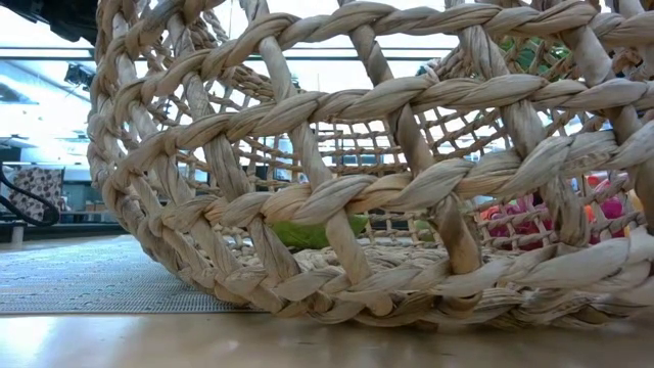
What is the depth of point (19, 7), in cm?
32.5
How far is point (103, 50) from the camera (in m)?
0.371
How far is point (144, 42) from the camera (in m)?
0.352
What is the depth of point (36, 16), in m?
0.331
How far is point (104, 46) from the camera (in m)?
0.360
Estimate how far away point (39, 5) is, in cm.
31.5
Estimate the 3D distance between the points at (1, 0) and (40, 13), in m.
0.040
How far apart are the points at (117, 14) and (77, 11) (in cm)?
3.3
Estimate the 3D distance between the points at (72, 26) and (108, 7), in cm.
3.8
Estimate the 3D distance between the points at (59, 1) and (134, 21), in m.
0.059
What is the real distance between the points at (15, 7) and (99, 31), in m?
0.088
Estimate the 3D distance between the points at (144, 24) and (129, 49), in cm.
11.6
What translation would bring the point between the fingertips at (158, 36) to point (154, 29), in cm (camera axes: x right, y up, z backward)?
0.1, 0.3, 1.0
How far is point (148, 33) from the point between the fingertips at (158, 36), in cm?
1.2
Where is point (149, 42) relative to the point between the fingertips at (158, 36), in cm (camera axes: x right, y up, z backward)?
-1.2, -0.5, -0.4
